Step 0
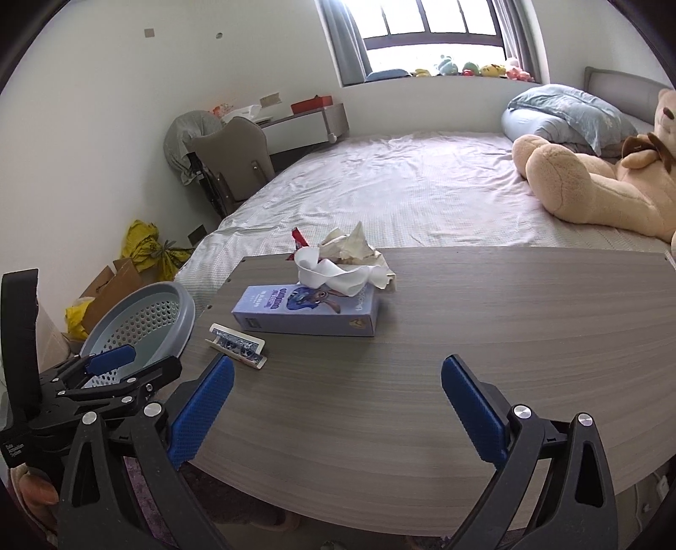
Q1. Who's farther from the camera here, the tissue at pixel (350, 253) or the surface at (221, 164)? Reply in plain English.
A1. Farther: the surface at (221, 164)

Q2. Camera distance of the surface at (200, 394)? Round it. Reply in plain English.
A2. 8 cm from the camera.

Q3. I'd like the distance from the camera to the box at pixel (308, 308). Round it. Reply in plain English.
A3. That's 24 cm.

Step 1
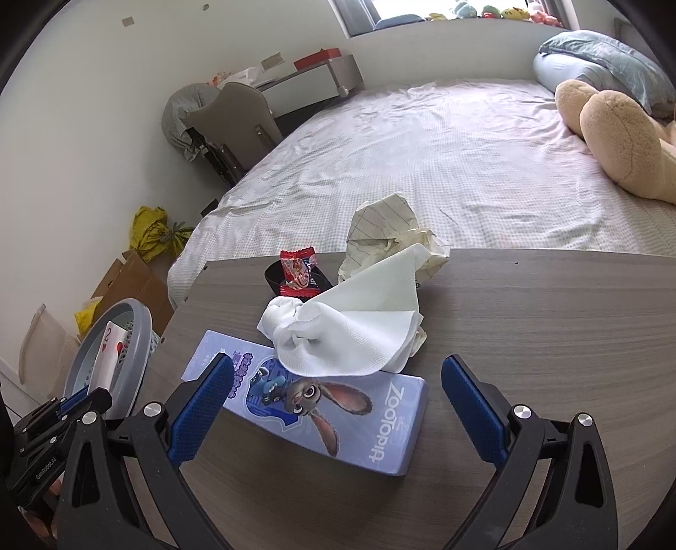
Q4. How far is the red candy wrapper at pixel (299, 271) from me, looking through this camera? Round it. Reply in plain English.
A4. About 18 cm from the camera.

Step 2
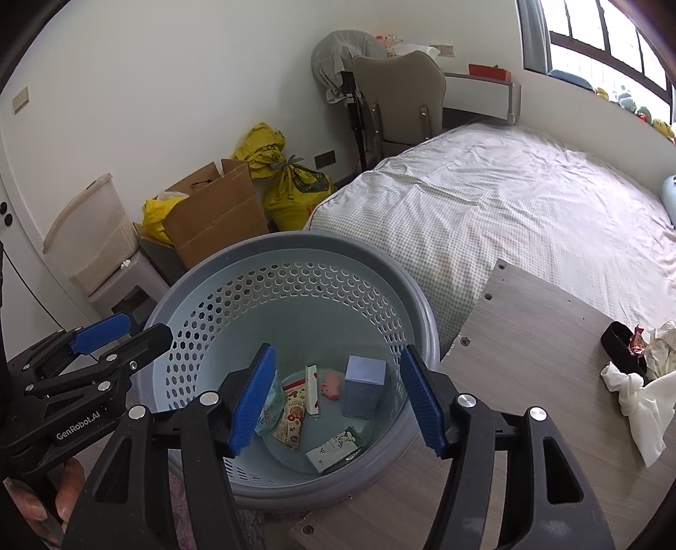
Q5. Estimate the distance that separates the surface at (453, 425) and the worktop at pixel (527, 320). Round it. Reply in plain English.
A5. Around 18 cm, point to point.

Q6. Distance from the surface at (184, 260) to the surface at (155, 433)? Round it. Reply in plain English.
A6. Estimated: 95 cm.

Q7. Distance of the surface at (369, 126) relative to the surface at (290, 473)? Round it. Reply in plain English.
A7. Close to 149 cm.

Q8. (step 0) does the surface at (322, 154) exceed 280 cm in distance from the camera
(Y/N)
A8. N

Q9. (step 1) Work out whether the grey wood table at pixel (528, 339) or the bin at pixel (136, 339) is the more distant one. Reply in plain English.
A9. Probably the bin.

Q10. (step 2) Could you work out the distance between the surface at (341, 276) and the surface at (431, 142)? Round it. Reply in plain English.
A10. I'd say 80 cm.

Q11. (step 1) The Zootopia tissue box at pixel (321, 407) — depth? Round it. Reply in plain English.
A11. Somewhere near 11 cm.

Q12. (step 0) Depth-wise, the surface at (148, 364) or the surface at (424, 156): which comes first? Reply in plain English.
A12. The surface at (148, 364) is closer to the camera.

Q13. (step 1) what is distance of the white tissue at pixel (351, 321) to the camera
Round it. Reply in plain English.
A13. Its depth is about 12 cm.

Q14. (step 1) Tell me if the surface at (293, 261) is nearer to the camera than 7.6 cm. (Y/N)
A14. N

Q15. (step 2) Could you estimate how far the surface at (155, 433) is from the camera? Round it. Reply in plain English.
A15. Looks like 6 cm.

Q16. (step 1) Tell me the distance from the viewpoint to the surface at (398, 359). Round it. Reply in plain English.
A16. Depth: 11 cm.

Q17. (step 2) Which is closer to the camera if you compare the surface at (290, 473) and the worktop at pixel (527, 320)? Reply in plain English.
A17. Pretty sure it's the worktop at pixel (527, 320).

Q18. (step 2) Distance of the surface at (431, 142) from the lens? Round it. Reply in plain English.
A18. 81 cm.

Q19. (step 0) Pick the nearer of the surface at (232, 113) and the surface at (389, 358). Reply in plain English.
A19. The surface at (389, 358) is closer to the camera.

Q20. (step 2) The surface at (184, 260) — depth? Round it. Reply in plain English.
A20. Its depth is about 85 cm.

